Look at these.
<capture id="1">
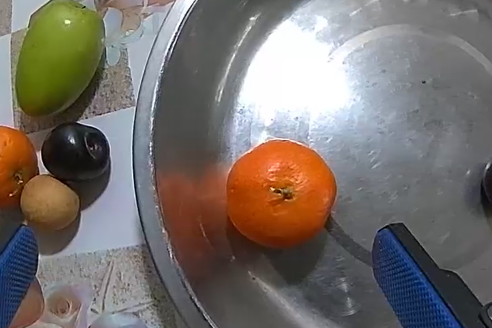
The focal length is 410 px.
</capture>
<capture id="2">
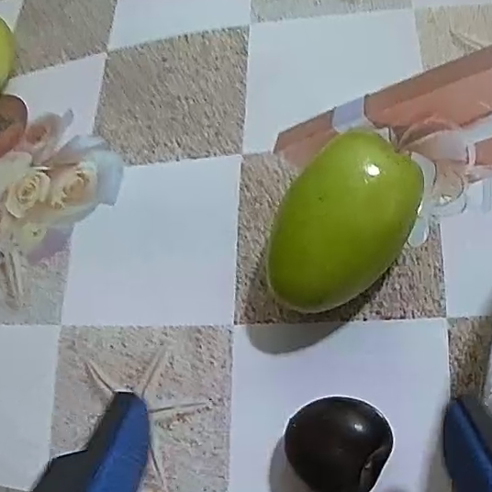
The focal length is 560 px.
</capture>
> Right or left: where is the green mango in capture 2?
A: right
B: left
A
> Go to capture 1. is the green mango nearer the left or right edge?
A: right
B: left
B
